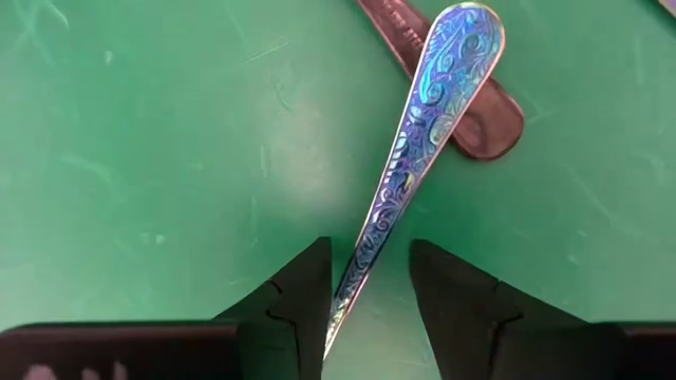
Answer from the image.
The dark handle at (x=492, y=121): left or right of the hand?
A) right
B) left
A) right
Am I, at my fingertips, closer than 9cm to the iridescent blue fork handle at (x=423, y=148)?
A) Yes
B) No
A) Yes
